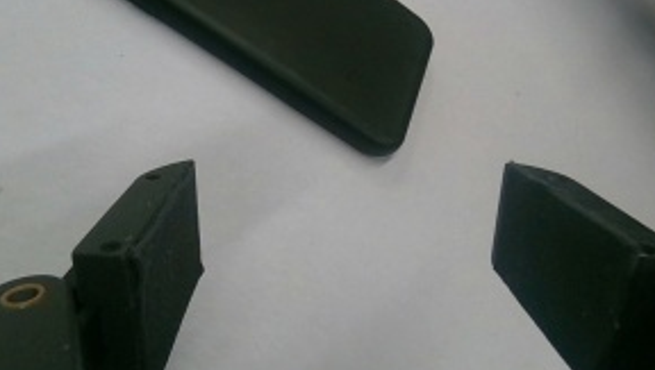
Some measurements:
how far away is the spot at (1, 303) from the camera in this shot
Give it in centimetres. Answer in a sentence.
The distance between the lens and the spot at (1, 303) is 6.4 cm.
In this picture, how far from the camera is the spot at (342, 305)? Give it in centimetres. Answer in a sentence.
The depth of the spot at (342, 305) is 16.4 cm.
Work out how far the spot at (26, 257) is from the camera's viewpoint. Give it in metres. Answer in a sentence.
From the viewpoint of this photo, the spot at (26, 257) is 0.123 m away.
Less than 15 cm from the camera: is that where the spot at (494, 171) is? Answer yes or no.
No.
